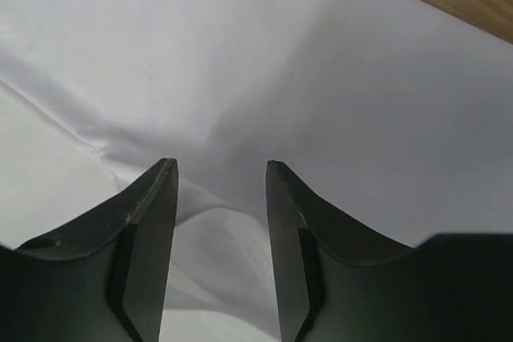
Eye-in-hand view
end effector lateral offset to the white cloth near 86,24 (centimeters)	6 left
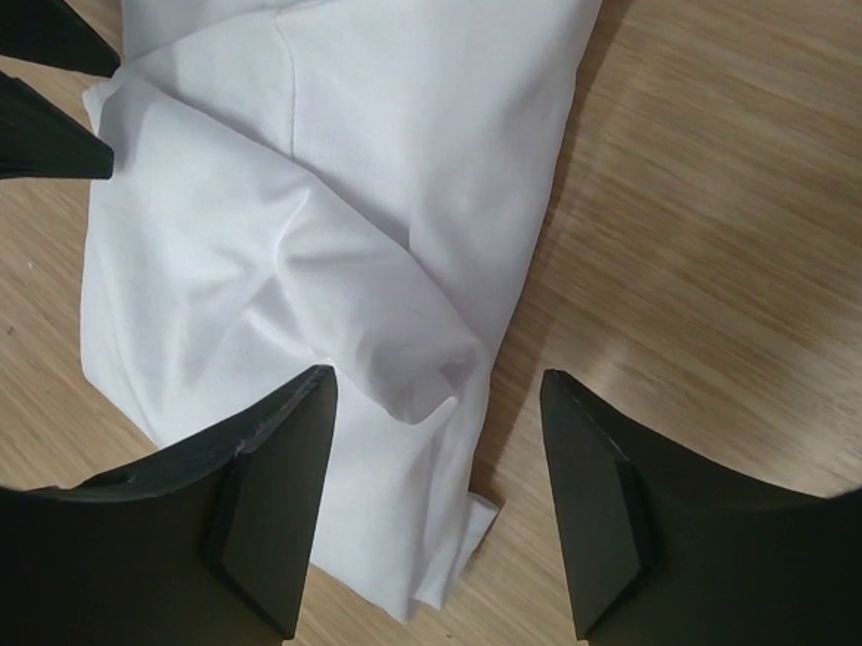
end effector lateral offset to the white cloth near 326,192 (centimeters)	4 left
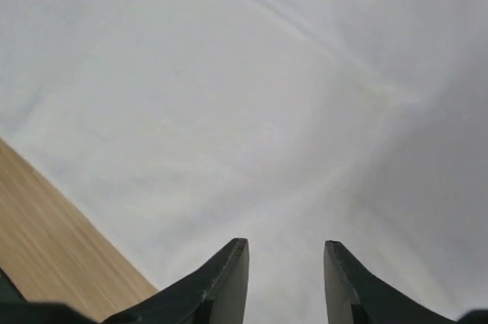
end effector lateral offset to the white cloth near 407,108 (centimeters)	6 right
